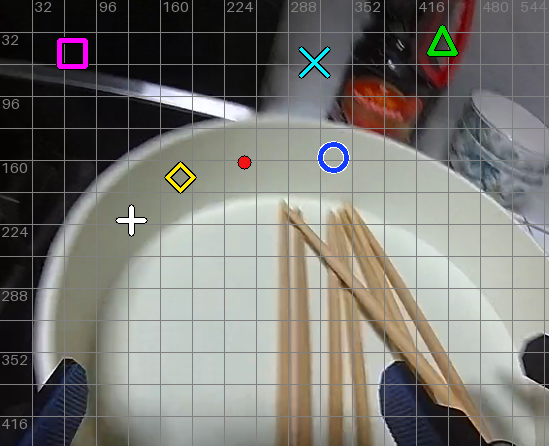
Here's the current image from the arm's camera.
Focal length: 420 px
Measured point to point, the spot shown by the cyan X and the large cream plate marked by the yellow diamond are 29.9 cm apart.
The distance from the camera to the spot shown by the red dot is 26.2 cm.
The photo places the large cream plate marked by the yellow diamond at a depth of 23.3 cm.
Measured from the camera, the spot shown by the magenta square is 39.3 cm away.
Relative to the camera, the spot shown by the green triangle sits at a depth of 33.5 cm.
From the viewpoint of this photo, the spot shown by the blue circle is 28.3 cm away.
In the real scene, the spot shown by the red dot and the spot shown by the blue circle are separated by 6.3 cm, point to point.
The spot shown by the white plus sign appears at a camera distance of 20.6 cm.
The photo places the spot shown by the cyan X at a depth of 46.5 cm.
